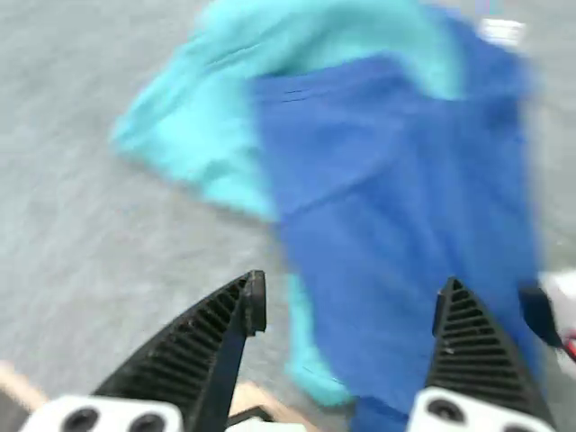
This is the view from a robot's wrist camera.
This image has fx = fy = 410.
Operator: Is point x=77, y=257 nearer than 20 centimetres to the camera or not?
Robot: no
Operator: Estimate how far point x=185, y=86 lies from point x=77, y=257 in the physical scene.
Robot: ~13.4 centimetres
Operator: Can you measure point x=325, y=333 to point x=323, y=111?
Robot: ~15.0 centimetres
